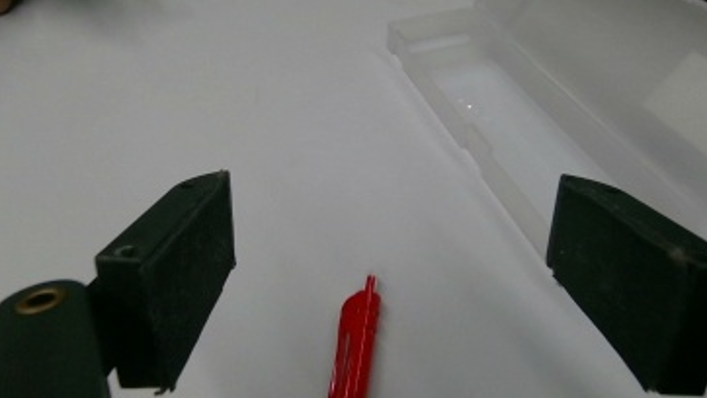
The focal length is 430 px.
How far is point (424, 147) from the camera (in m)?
0.255
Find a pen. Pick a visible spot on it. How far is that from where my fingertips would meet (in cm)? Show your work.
Where the fingertips would meet: at (382, 196), depth ≈ 11.2 cm
Pen: at (354, 340), depth ≈ 17.2 cm
Forward = object depth − fingertip depth = 17.2 − 11.2 = 6.0 cm
Right of the fingertips ≈ -0.6 cm
Down from the fingertips ≈ 6.3 cm
Distance = √(forward² + right² + down²) = √(6.0² + (-0.6)² + 6.3²) = 8.7 cm
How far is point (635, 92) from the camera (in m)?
0.236
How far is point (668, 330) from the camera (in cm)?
6.9
